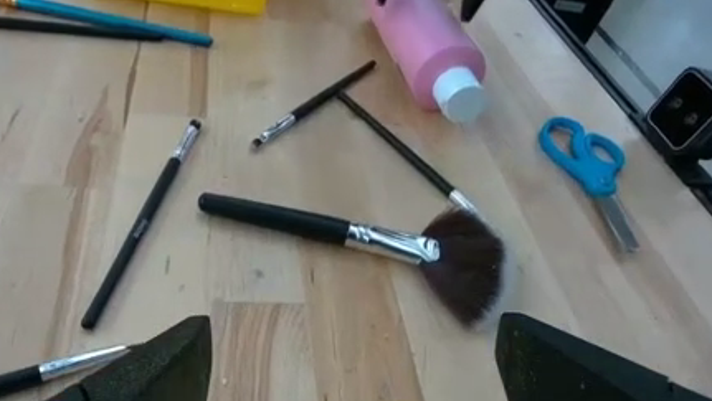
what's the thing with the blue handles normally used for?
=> cutting things like paper
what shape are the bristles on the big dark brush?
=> they spread out in a fan shape.
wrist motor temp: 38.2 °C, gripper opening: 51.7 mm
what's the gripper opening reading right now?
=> 51.7 mm
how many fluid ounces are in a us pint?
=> there are 16 us fluid ounces in a us pint.
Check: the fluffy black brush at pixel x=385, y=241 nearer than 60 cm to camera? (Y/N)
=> Y
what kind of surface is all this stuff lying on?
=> a light wooden tabletop
